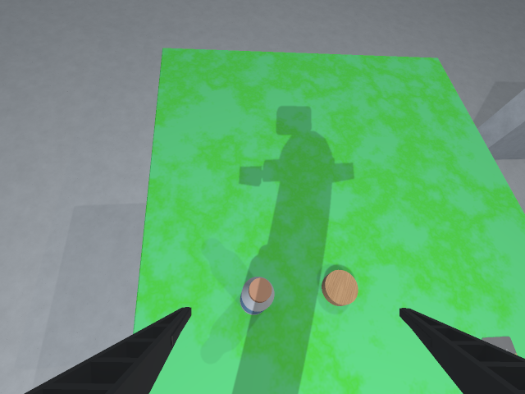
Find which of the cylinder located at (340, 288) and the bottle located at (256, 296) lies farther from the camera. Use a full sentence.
Between the cylinder located at (340, 288) and the bottle located at (256, 296), the more distant from the lens is the cylinder.

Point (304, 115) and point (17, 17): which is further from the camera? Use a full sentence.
Of the two, point (304, 115) and point (17, 17), the farther is point (17, 17).

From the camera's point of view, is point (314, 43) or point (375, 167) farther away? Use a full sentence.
Looking at point (375, 167) and point (314, 43), the one further back is point (314, 43).

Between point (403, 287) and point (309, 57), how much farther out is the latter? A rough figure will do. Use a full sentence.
With point (403, 287) set to zero depth, point (309, 57) sits at 0.26 metres.

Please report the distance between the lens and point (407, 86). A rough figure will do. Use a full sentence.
Relative to the camera, point (407, 86) sits at a depth of 0.75 metres.

